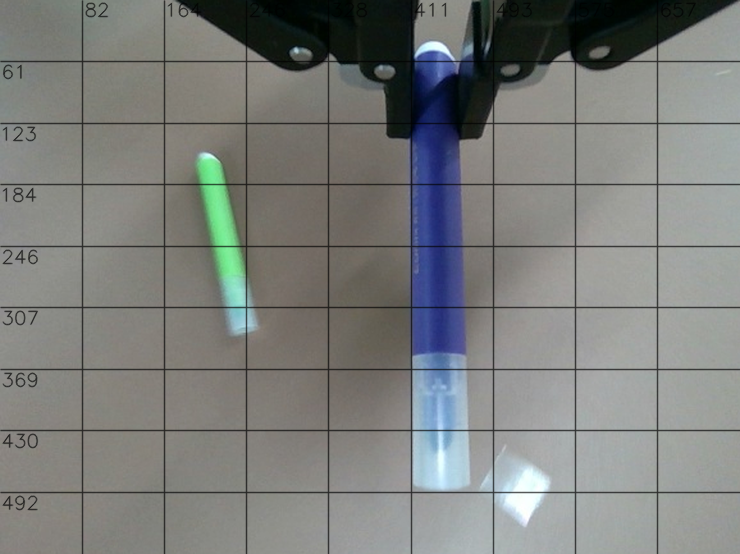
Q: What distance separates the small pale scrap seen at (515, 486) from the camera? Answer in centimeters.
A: Approximately 25.4 cm.
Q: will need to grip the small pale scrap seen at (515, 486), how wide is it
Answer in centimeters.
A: I'd put it at 3.0 cm.
